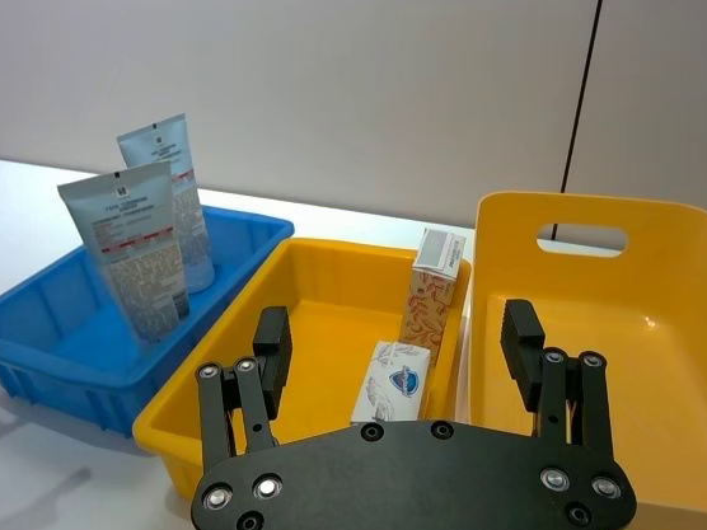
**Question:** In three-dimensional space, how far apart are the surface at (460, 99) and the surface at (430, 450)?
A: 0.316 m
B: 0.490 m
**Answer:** B

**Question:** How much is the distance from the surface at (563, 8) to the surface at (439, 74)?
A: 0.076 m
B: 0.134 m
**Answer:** B

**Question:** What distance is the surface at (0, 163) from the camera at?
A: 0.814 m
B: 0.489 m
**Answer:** A

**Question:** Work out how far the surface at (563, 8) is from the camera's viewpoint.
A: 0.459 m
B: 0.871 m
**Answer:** A

